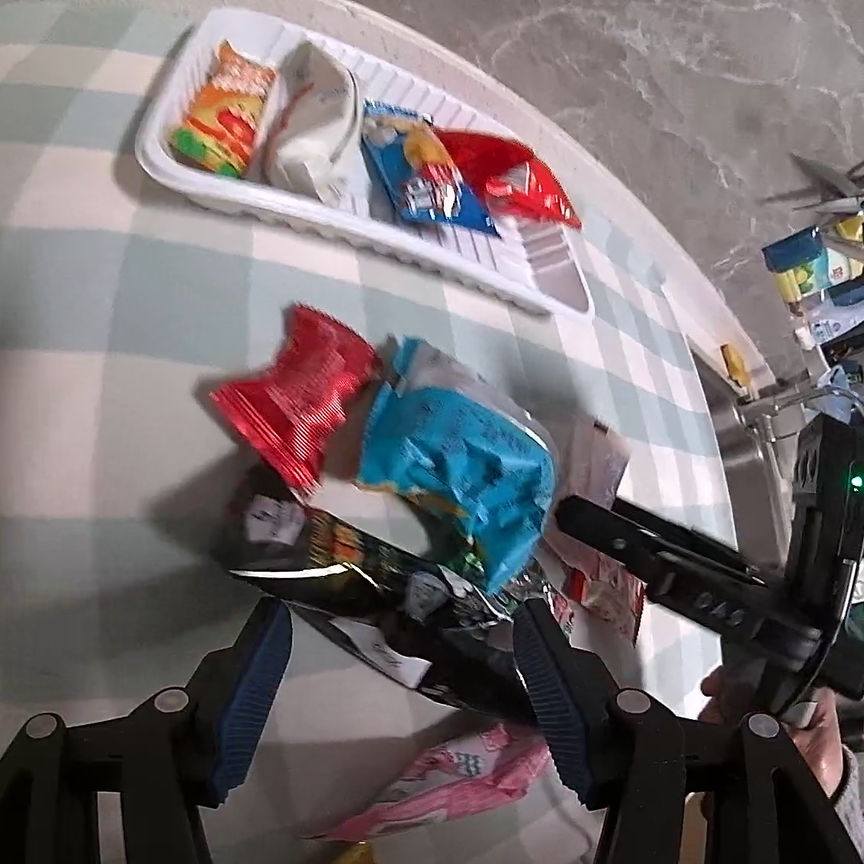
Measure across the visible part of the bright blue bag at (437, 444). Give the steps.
Real span ~ 9.4 cm
Edge pixels: (376, 393), (543, 531)
Span in the image = sqrt((543 - 376)**2 + (531 - 393)**2) = 217 px
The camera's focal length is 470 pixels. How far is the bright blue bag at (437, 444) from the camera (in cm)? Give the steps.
Depth = focal length * real span / span in the image = 470 * 9.4 / 217 = 20.4 cm
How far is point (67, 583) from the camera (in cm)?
12.2
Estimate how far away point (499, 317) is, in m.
0.307
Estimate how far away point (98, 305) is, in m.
0.148
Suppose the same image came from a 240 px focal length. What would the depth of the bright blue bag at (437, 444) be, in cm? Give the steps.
Depth = focal length * real span / span in the image = 240 * 9.4 / 217 = 10.4 cm
